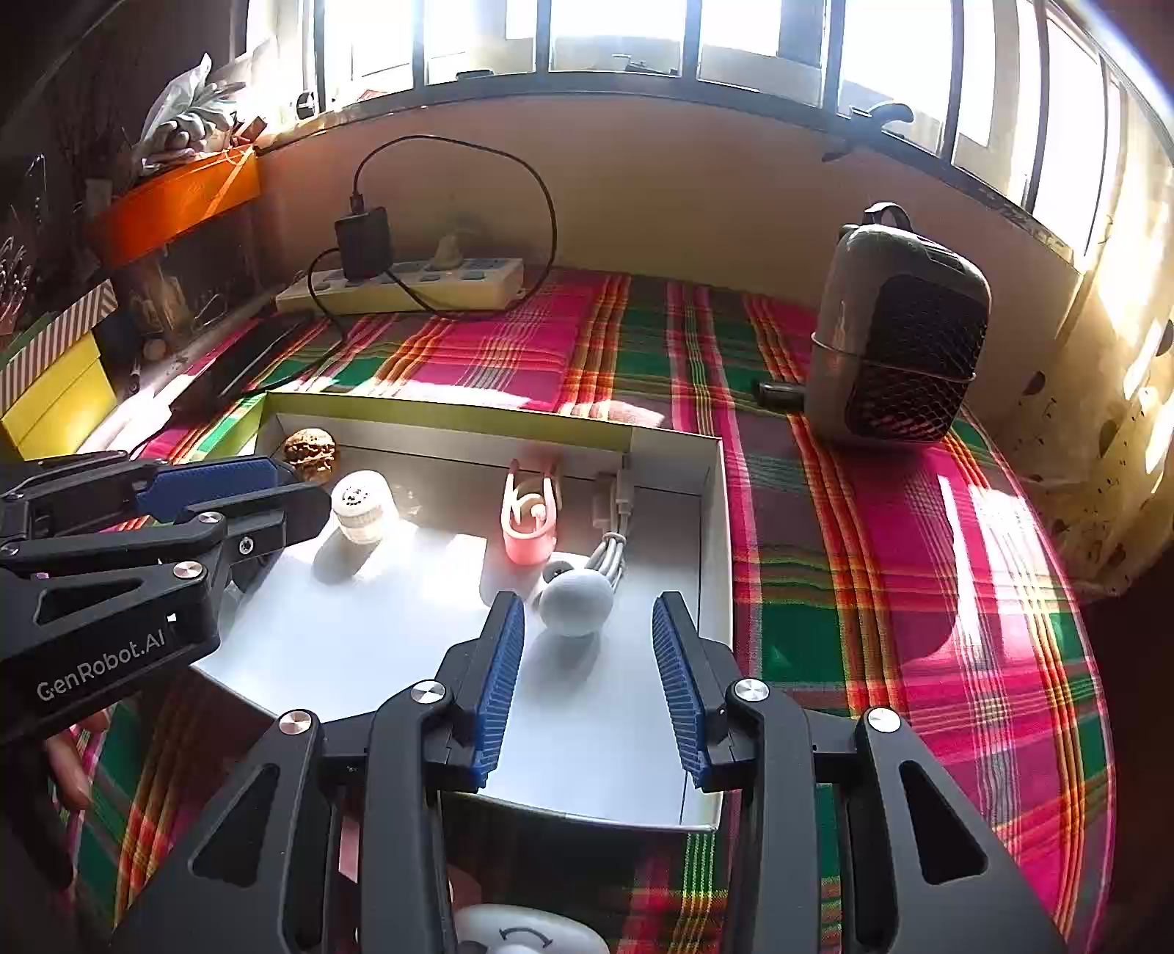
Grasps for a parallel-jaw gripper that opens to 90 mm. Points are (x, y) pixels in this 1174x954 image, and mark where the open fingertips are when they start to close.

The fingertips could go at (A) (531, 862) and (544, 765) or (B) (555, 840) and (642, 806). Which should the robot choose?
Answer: A

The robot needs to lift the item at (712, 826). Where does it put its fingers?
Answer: [[597, 866], [601, 782]]

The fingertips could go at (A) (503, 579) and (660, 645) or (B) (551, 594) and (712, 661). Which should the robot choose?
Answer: A

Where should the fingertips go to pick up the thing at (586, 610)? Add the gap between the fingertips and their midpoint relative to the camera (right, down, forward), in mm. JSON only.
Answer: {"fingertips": [[501, 610], [648, 614]], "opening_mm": 53, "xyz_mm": [-3, 43, 158]}

